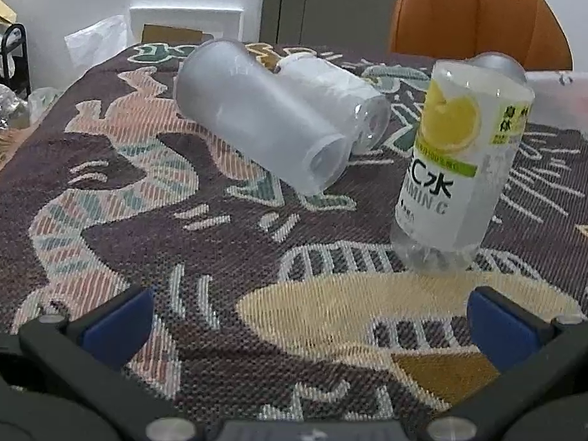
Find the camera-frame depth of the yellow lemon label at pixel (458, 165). ~10.0 inches
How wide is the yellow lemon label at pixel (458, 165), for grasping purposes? ~2.2 inches
